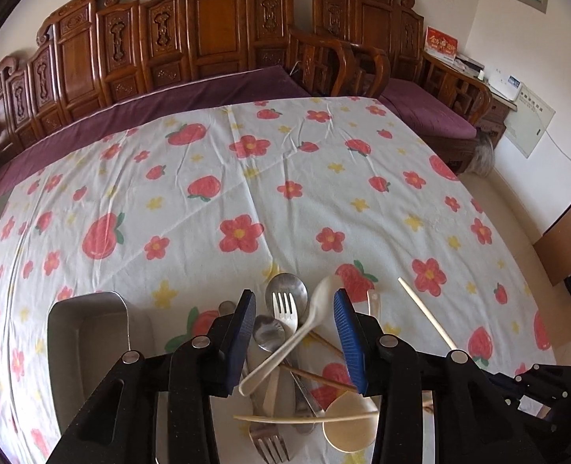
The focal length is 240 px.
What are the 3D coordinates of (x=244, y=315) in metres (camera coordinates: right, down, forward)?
(-0.018, 0.036, 0.100)

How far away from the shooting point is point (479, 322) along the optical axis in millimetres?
227

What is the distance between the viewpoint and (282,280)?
236mm

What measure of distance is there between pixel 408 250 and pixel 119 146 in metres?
0.561

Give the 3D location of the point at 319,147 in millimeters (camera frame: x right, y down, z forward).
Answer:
(59, -148, 400)

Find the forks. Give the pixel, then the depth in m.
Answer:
(285, 312), 0.223 m

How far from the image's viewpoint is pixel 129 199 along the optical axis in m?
0.315

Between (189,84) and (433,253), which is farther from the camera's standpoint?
(189,84)

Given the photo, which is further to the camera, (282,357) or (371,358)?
(282,357)

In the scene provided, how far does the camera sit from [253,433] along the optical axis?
0.153 meters

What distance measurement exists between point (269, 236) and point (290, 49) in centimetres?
102.4

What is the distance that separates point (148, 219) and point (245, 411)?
26.5 centimetres

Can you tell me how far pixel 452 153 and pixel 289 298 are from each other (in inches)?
43.09

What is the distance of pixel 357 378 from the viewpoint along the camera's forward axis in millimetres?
72

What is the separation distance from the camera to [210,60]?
851 mm

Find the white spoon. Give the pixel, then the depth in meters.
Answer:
[293, 342], 0.210 meters

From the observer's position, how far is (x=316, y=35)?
0.650 metres

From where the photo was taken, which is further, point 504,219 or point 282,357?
point 504,219

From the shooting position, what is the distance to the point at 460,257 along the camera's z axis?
11.21 inches

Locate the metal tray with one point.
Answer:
[88,346]
